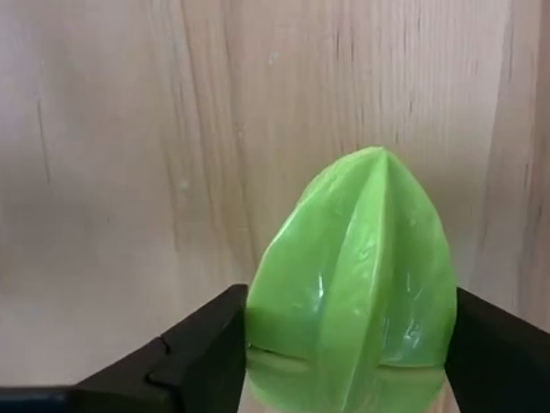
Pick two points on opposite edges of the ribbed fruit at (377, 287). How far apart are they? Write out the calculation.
True size: about 5.1 cm
Endpoints: (245, 360), (449, 249)
Size in the image = sqrt((449 - 245)^2 + (360 - 249)^2) = 232 px
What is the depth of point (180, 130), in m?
0.110
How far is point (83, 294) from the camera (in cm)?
12.7
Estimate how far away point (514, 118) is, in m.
0.112
